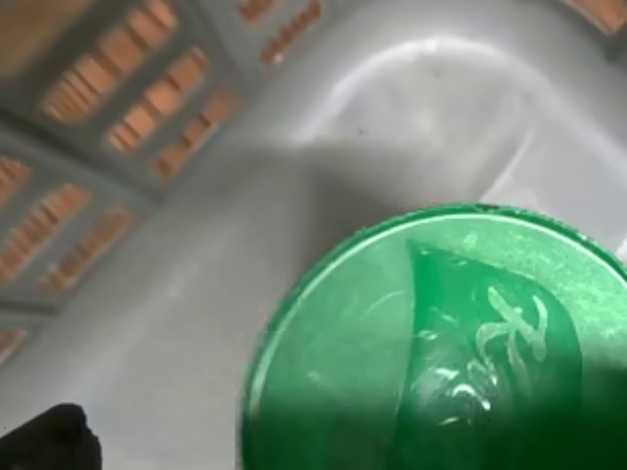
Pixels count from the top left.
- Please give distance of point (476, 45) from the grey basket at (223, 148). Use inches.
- Approximately 2.9 inches.
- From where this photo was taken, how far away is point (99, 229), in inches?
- It's 6.0 inches away.
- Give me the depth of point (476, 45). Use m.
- I'd say 0.176 meters.
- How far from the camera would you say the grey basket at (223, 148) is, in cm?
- Looks like 16.9 centimeters.
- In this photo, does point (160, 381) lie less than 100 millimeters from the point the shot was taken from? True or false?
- False.
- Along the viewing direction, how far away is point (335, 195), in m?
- Estimated at 0.178 meters.
